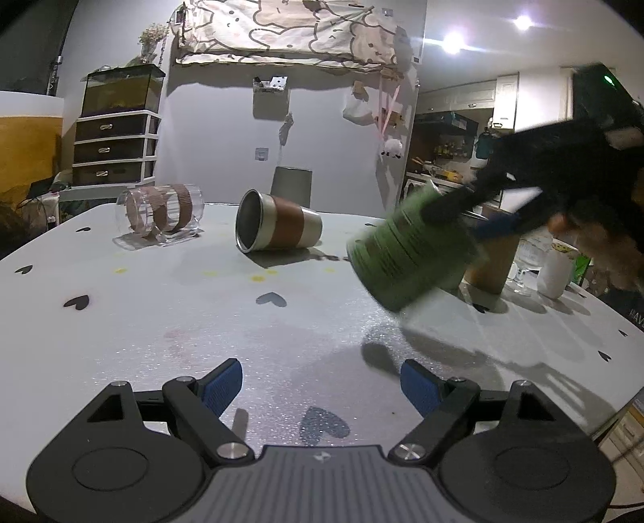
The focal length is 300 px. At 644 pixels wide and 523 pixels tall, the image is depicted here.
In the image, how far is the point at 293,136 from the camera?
3.847 feet

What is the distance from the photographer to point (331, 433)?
153 mm

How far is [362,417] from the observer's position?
0.167 metres

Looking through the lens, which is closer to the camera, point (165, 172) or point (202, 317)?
point (202, 317)

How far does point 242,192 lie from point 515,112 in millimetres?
2080

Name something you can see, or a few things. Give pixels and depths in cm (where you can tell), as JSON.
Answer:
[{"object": "brown band", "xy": [278, 225]}, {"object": "white tabletop", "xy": [161, 314], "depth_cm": 22.9}, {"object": "ribbed green cup", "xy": [407, 262], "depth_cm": 19.5}]

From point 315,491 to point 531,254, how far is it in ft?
1.602

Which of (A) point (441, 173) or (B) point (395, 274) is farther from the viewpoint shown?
(A) point (441, 173)

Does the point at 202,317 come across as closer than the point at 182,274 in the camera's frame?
Yes

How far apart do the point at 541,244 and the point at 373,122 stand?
3.546 feet

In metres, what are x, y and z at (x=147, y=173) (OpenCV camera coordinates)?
(-0.698, -0.481, 0.995)

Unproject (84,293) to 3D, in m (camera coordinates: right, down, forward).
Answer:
(-0.236, -0.001, 0.232)

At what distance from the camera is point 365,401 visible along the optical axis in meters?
0.180

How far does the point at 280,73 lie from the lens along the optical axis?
3.329 ft

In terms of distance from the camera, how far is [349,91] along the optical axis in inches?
43.70

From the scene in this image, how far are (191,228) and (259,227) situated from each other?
0.522 feet

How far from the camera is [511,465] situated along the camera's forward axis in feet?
0.158

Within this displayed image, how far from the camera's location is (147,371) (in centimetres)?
16.8
